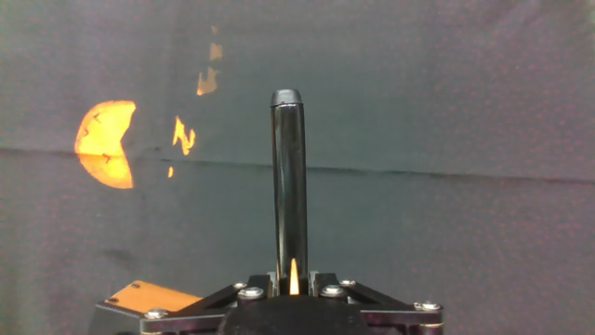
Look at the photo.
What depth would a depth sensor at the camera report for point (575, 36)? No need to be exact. ~0.36 meters
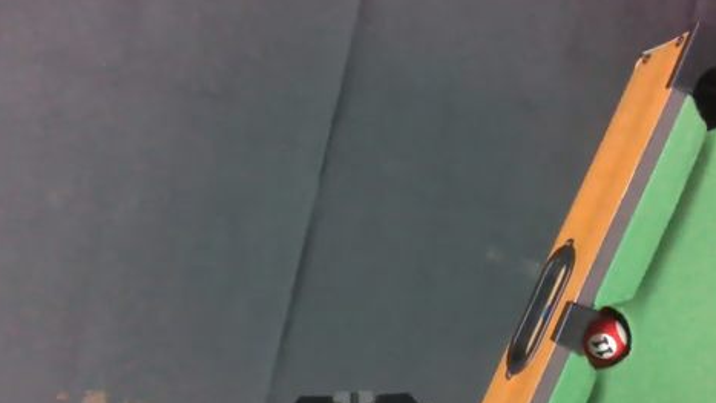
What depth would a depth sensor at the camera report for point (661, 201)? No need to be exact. ~0.36 meters
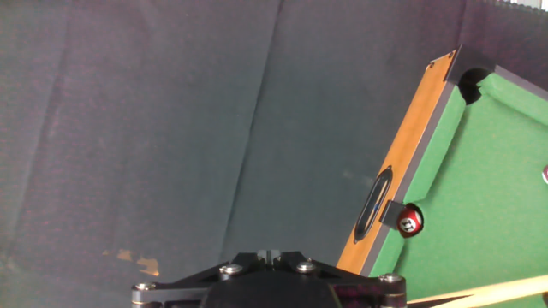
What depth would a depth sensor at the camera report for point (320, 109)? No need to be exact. ~0.43 meters
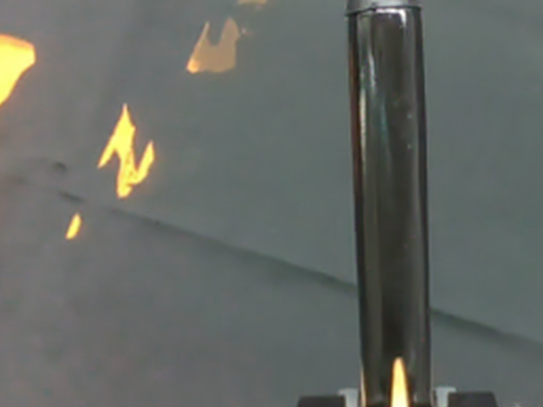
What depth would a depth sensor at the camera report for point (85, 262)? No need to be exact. ~0.38 meters
